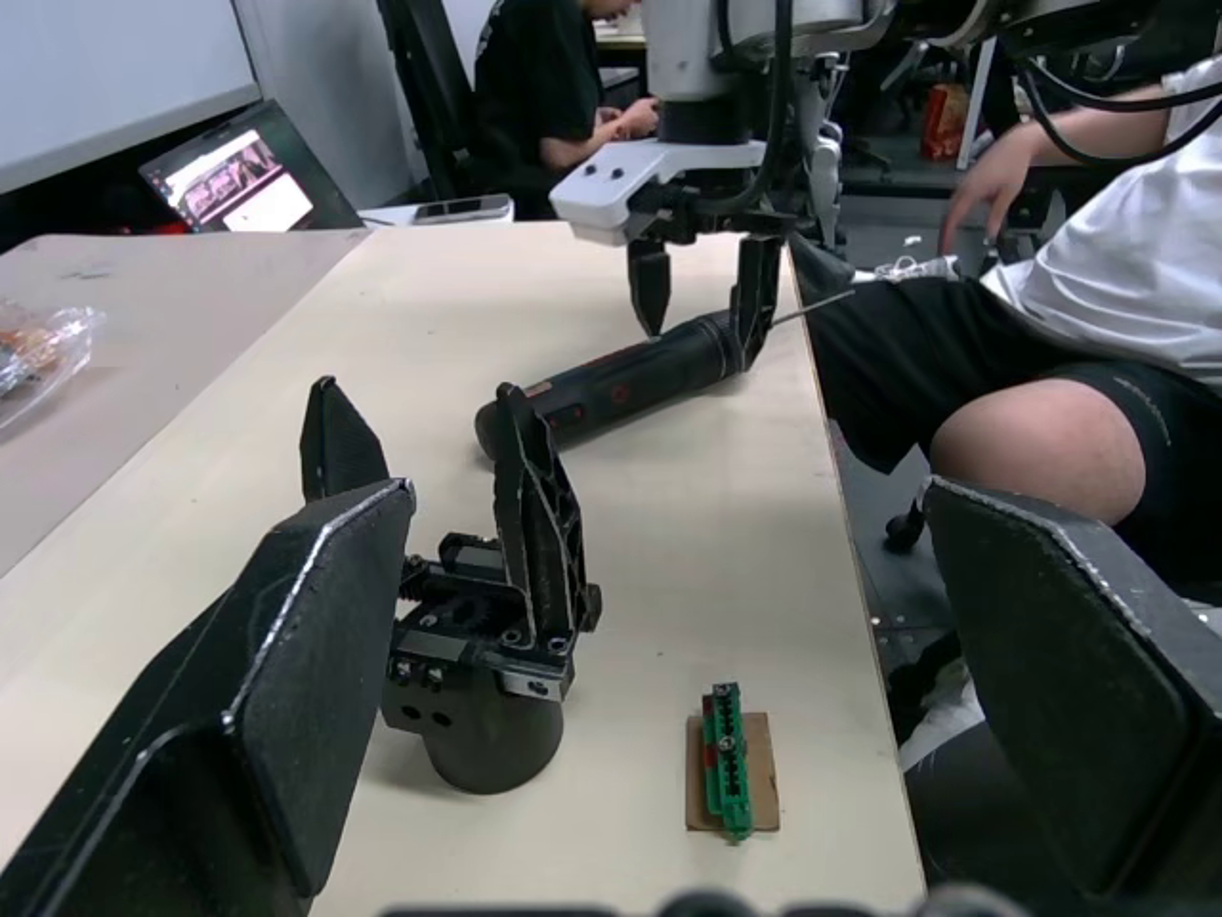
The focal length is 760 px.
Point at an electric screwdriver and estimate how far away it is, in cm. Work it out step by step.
Pixel: (600, 392)
Endpoints: (625, 347), (649, 408)
Size in pixels = sqrt((649 - 625)^2 + (408 - 347)^2) = 66 px
Real size: about 3.4 cm
Distance = focal length * real size / size in pixels = 760 * 3.4 / 66 = 39.2 cm
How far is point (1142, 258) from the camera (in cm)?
78.7
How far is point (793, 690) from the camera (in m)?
0.27
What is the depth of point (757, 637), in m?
0.29
